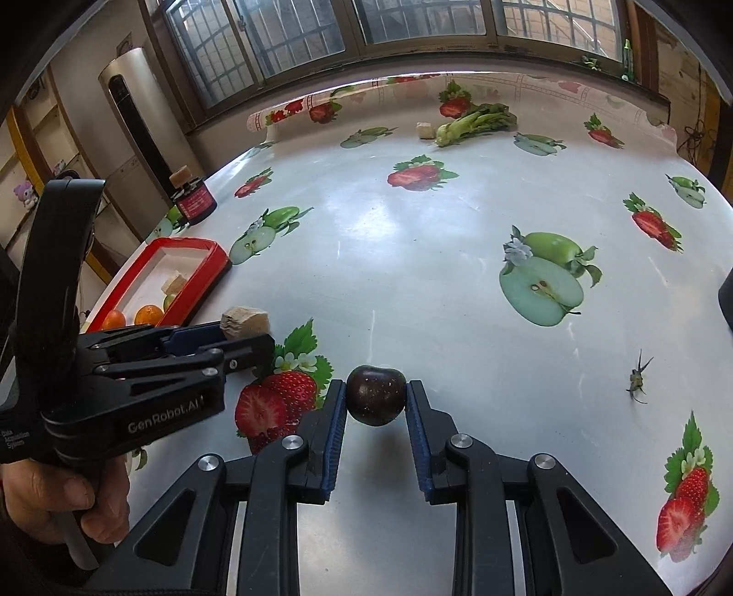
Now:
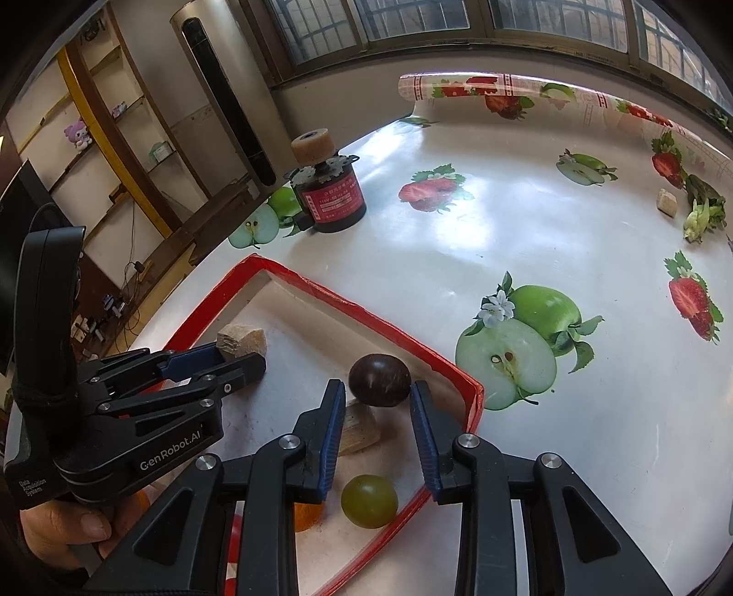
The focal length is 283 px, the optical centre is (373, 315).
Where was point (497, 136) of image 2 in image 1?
[313, 138]
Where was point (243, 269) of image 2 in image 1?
[148, 250]
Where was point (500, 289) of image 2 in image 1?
[261, 217]
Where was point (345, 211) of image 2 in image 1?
[201, 208]
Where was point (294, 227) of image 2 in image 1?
[180, 227]
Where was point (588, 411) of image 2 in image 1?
[288, 249]
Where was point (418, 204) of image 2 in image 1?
[242, 195]
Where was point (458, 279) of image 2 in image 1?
[244, 221]
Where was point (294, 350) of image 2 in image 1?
[168, 276]
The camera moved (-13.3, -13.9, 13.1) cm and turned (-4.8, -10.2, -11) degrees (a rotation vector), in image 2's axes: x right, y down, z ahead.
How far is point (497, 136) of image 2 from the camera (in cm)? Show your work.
In image 1: (313, 138)
Lens distortion: too large to triangulate
Depth ≈ 29.6 cm
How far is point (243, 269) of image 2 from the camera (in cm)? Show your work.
In image 1: (148, 250)
Lens distortion: too large to triangulate
Depth ≈ 21.1 cm
